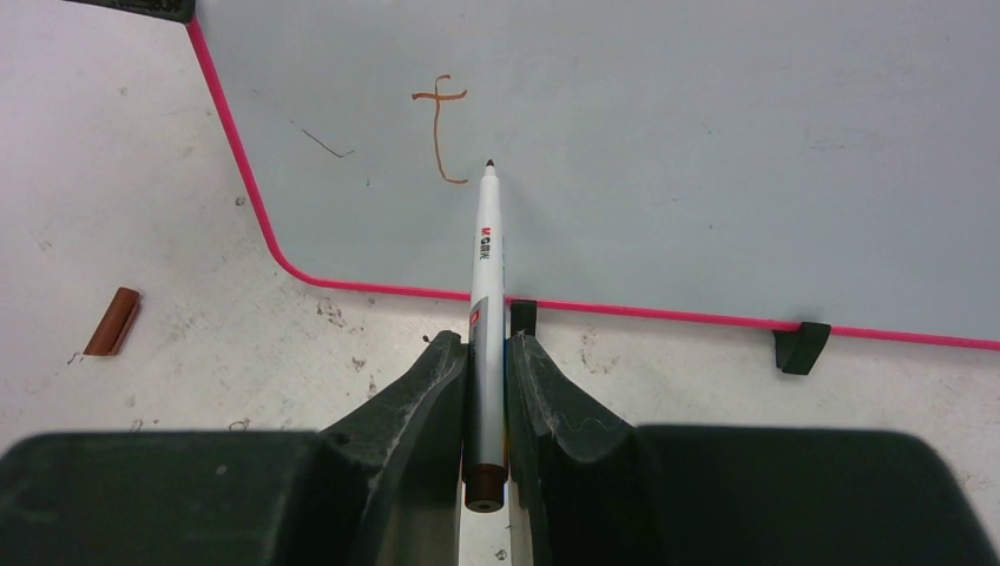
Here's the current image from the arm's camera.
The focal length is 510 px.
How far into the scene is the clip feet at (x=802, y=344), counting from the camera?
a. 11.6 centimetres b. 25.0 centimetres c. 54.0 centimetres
b.
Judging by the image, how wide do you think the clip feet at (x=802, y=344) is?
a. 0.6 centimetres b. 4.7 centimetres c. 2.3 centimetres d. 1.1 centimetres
c.
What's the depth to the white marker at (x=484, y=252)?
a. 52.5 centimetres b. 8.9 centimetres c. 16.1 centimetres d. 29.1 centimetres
c.
